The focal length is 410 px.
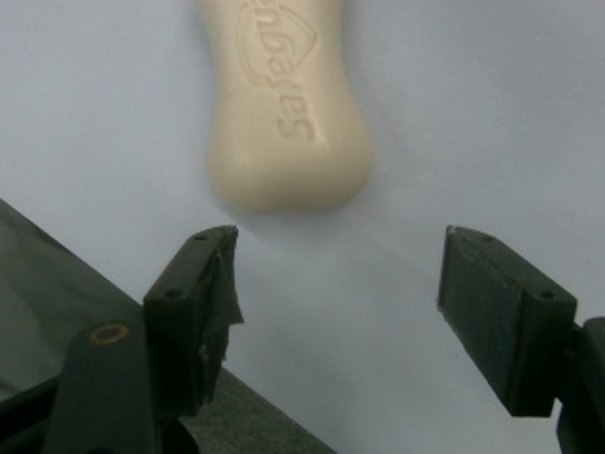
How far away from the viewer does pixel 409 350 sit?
0.493 feet

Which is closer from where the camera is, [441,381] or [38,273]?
[441,381]

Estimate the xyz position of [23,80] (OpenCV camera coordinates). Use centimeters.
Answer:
(-10.5, -5.5, 15.3)

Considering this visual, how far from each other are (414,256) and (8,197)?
6.16 inches

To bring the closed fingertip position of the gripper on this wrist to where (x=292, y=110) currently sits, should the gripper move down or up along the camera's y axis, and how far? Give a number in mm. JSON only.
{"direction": "up", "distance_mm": 39}

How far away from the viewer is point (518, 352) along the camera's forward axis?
2.79 inches

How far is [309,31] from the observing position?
11.4 centimetres

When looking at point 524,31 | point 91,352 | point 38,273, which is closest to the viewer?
point 91,352

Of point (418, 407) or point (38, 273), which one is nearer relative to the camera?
point (418, 407)

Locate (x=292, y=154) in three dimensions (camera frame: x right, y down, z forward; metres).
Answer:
(-0.003, -0.020, 0.115)

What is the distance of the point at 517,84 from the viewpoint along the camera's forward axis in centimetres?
14.0

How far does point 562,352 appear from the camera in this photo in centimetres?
6.9

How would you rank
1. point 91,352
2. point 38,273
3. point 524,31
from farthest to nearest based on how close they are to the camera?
point 38,273 > point 524,31 > point 91,352

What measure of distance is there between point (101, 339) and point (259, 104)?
0.246 ft

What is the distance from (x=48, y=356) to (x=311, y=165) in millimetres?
215

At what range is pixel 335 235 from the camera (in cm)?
14.9

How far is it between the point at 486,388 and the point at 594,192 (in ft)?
0.258

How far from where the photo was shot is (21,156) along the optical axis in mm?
156

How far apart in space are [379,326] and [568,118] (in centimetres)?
9.7

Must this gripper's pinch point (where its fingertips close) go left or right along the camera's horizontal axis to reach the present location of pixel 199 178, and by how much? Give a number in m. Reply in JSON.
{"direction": "left", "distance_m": 0.046}

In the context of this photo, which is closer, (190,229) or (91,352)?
(91,352)

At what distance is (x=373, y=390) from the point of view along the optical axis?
0.500 feet

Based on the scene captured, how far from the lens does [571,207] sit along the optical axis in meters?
0.141

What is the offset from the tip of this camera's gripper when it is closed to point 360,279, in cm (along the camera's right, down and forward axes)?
(1.3, 1.2, 3.7)

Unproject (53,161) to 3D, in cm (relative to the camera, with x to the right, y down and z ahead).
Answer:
(-9.5, -2.5, 15.5)

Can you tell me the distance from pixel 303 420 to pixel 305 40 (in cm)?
13.2

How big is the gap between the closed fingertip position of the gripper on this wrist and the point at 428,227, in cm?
5.0
